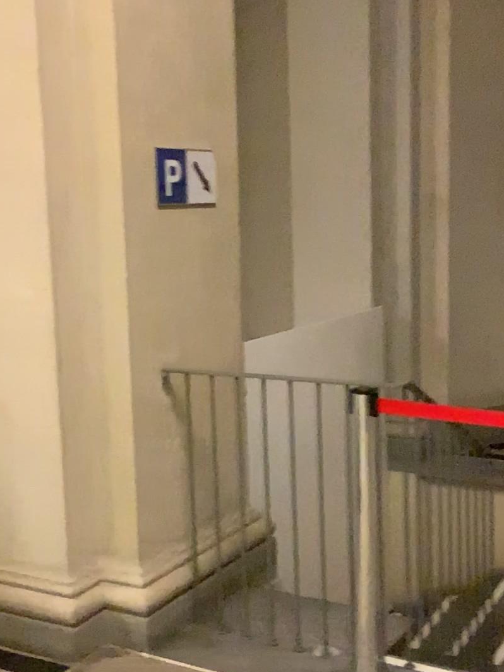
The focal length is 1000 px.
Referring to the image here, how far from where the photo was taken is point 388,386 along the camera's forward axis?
3384mm

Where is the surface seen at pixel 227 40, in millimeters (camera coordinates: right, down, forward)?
(-104, -1223, 4164)

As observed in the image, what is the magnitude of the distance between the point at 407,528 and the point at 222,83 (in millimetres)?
1924

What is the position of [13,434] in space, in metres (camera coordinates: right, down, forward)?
(-0.87, 0.36, 3.64)

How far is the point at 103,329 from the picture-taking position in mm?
3548

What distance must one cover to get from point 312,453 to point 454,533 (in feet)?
2.91

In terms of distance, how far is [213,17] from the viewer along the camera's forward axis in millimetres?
4049

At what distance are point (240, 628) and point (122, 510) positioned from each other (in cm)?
64

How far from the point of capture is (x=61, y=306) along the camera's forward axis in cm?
351

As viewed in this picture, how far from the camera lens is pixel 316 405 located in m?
3.43

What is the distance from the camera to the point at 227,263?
13.8 feet

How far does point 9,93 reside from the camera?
3.46 m

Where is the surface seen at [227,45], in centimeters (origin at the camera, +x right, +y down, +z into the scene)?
(-10, -120, 416)

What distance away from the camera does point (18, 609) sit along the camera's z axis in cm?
371

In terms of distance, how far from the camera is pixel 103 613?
370cm
